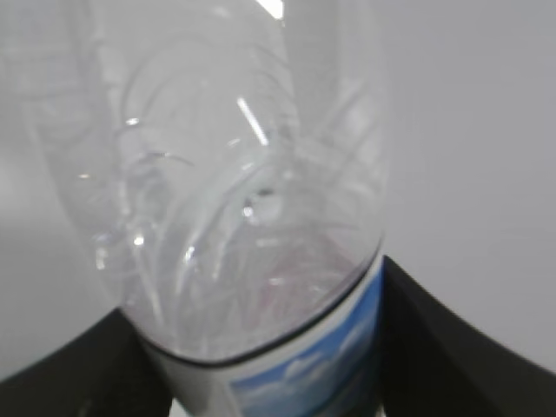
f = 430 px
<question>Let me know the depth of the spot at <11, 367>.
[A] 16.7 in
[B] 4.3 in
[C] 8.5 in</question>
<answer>[C]</answer>
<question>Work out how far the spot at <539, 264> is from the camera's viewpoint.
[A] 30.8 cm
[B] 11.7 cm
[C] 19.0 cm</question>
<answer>[A]</answer>
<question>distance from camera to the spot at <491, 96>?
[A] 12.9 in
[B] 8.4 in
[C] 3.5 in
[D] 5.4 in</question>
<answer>[A]</answer>
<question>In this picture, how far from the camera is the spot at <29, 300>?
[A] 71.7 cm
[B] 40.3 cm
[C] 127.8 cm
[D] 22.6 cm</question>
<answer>[D]</answer>
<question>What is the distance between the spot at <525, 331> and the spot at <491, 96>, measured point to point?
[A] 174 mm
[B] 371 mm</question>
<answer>[A]</answer>
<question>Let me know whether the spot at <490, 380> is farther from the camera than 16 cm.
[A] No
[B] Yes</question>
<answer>[A]</answer>
